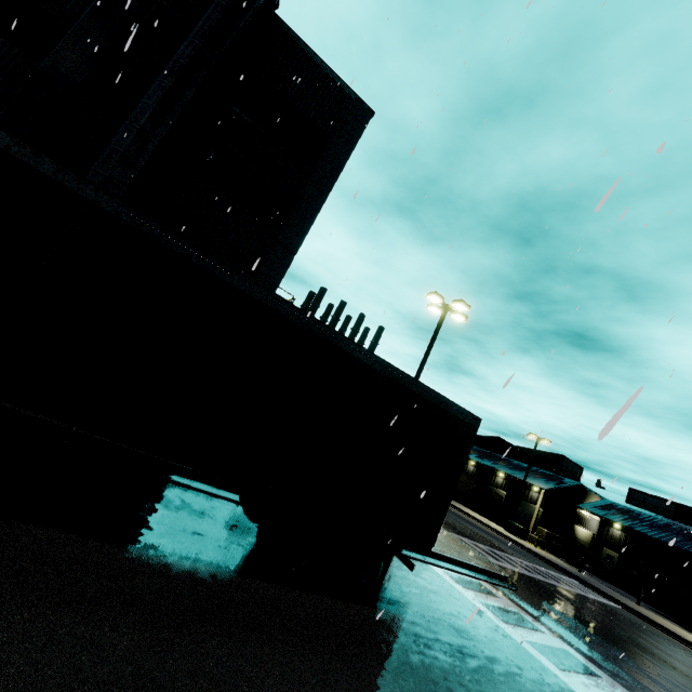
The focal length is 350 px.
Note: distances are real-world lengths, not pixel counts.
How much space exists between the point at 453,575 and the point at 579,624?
5772mm

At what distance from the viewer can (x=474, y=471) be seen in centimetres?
5059

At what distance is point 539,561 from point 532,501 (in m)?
20.3

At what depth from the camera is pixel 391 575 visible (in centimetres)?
817

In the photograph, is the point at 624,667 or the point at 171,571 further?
the point at 624,667

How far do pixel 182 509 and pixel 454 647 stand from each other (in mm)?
5504

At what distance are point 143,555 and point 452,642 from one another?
5.60m

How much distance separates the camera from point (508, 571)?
15594 mm

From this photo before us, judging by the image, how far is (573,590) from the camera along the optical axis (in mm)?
18984

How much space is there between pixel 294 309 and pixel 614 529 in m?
51.0

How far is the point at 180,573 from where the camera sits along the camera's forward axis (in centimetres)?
457

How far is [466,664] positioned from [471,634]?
1.52 m

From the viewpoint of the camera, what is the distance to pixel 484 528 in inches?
1166

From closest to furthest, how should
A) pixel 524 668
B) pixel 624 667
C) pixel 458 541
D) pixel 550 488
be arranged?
pixel 524 668
pixel 624 667
pixel 458 541
pixel 550 488

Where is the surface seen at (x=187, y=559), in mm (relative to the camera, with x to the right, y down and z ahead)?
(-2271, 3062, 4961)

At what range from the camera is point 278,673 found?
3.73 metres

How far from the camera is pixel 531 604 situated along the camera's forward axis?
1167 centimetres

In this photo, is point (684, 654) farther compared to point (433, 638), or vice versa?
point (684, 654)

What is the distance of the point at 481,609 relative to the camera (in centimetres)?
886

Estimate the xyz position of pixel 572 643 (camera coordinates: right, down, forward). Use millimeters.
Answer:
(6301, 8287, 9625)

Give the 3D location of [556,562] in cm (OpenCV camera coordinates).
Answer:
(1618, 1668, 2662)

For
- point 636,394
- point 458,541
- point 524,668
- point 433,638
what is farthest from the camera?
point 458,541

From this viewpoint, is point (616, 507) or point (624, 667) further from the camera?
point (616, 507)
